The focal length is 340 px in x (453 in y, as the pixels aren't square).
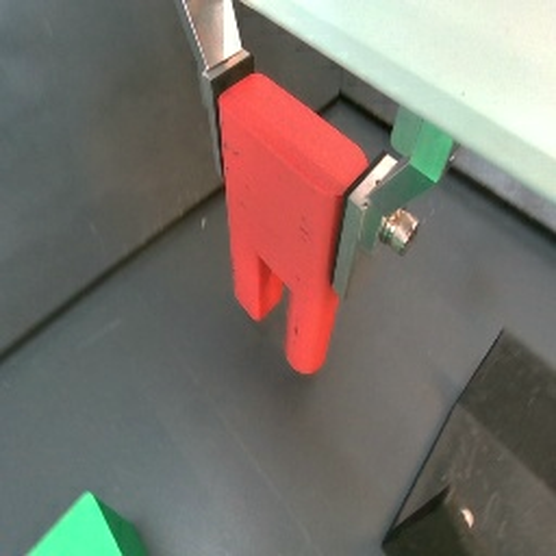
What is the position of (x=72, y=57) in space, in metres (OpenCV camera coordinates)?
(-0.131, -0.109, 0.222)

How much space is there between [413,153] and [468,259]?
0.198m

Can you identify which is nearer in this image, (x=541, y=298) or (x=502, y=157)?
(x=502, y=157)

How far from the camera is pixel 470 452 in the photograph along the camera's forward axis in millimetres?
184

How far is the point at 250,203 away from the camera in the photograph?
0.145 meters

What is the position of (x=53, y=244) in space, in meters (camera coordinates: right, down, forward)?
(-0.143, -0.016, 0.219)

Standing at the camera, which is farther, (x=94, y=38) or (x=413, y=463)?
(x=94, y=38)

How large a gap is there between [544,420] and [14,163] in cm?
32.2

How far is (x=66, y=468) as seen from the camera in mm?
184

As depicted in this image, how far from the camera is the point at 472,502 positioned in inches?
6.76

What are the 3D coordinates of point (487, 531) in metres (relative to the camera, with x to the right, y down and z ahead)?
(0.107, 0.094, 0.166)

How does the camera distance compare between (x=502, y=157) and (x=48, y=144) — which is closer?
(x=502, y=157)

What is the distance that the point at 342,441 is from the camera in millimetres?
192

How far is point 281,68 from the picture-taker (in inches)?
12.12

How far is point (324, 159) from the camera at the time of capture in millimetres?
116

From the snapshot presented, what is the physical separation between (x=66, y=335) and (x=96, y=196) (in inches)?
2.87

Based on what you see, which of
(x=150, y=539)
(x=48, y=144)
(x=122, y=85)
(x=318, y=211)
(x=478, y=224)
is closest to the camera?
(x=318, y=211)

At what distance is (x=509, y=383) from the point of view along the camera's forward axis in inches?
7.20

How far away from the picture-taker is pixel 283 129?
0.400 feet

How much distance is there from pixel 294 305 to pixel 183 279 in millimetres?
115

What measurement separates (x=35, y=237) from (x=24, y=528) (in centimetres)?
12.5

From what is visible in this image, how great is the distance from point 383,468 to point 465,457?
0.146ft

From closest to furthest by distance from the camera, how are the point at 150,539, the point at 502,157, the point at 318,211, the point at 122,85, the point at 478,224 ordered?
the point at 502,157
the point at 318,211
the point at 150,539
the point at 122,85
the point at 478,224
